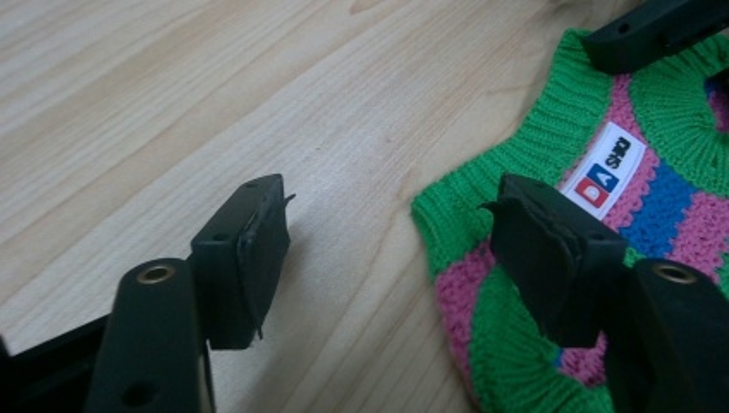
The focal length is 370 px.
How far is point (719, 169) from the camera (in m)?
0.12
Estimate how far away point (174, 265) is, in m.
0.07
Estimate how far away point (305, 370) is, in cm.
9.7
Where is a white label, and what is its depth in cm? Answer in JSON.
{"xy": [594, 188], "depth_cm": 11.4}
